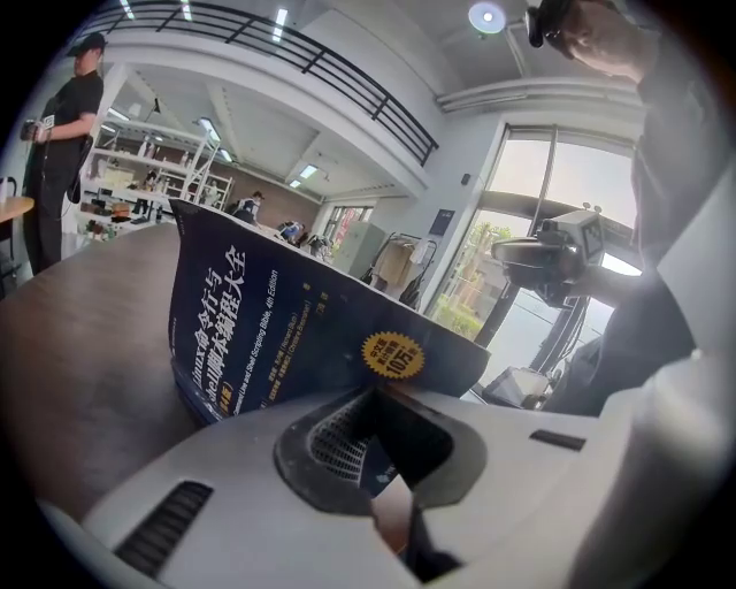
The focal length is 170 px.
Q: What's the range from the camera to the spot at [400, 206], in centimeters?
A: About 327.8 cm
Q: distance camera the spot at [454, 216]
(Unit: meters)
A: About 2.336 m
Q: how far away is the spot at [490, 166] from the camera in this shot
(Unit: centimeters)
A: About 212.4 cm
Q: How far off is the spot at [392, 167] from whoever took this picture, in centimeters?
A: About 241.9 cm
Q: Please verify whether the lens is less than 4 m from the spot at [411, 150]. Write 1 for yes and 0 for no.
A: 1
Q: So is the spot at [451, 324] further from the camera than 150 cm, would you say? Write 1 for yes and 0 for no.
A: 1
